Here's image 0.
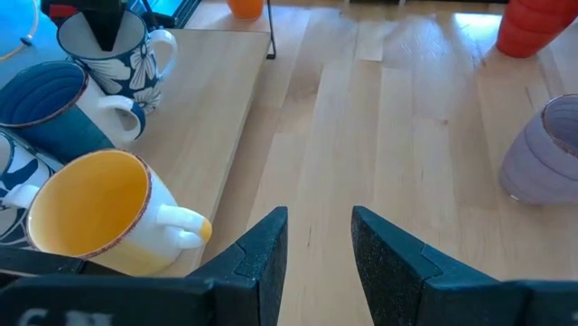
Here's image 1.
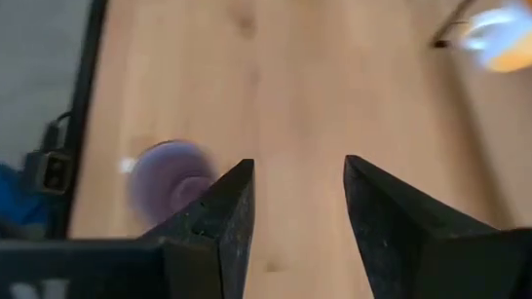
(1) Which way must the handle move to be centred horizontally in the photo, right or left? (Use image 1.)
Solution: left
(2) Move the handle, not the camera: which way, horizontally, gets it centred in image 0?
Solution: right
